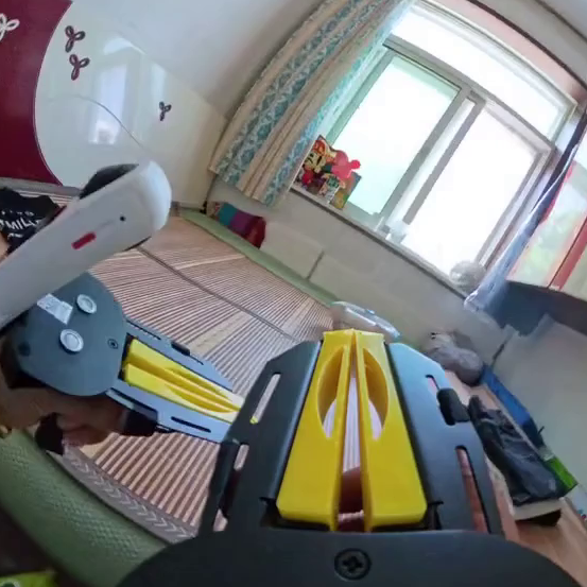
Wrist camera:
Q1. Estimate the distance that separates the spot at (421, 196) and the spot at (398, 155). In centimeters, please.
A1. 49.8 centimeters

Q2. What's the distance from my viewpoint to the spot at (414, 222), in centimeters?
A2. 286.2 centimeters

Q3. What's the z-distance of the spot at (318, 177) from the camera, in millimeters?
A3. 2878 millimeters

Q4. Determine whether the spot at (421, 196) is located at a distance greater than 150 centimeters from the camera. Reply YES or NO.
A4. YES

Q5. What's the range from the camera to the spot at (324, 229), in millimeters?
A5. 2814 millimeters

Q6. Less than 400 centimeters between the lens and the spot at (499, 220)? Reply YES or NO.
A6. YES

